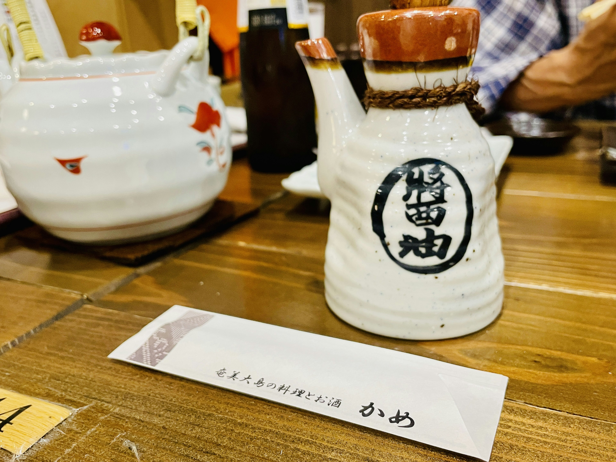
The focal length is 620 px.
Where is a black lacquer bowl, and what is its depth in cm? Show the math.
Position in the image: (533, 133)
Endpoints: (485, 126), (573, 137)
Size in the image = sqrt((573 - 485)**2 + (137 - 126)**2) = 89 px
Actual size ~ 8.9 cm
Distance = focal length * actual size / size in the image = 620 * 8.9 / 89 = 62.0 cm
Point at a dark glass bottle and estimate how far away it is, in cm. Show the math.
Position in the image: (276, 93)
Endpoints: (267, 8), (285, 171)
Size in the image = sqrt((285 - 267)**2 + (171 - 8)**2) = 164 px
Actual size ~ 15.3 cm
Distance = focal length * actual size / size in the image = 620 * 15.3 / 164 = 57.8 cm
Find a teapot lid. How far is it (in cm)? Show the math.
Position in the image: (93, 66)
Endpoints: (21, 72), (164, 60)
Size in the image = sqrt((164 - 21)**2 + (72 - 60)**2) = 144 px
Actual size ~ 8.9 cm
Distance = focal length * actual size / size in the image = 620 * 8.9 / 144 = 38.3 cm
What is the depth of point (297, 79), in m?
0.568
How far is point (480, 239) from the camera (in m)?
0.314
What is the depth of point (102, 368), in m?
0.304
